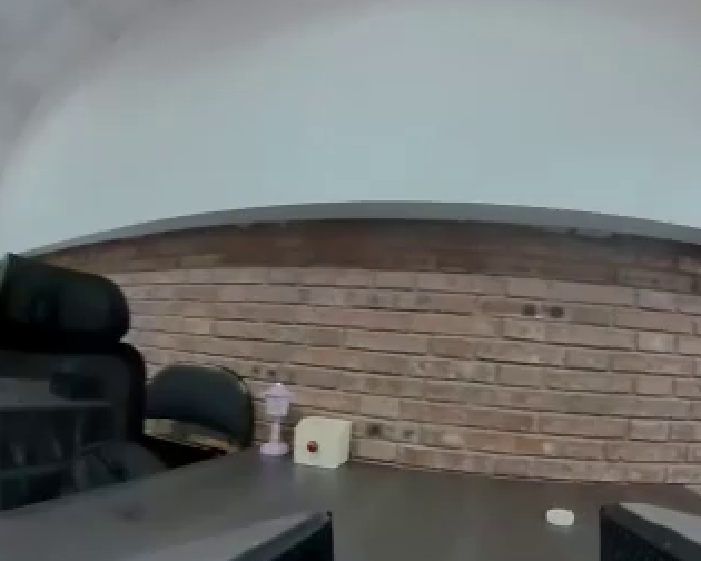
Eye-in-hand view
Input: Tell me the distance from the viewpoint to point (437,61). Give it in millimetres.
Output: 977 millimetres.
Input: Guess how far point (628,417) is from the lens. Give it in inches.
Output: 23.3 inches.
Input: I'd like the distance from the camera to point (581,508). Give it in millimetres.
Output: 448 millimetres.
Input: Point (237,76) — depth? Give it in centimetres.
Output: 132.6 centimetres.
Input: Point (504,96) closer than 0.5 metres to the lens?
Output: Nope.
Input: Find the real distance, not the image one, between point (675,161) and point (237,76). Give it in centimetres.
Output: 151.4 centimetres.
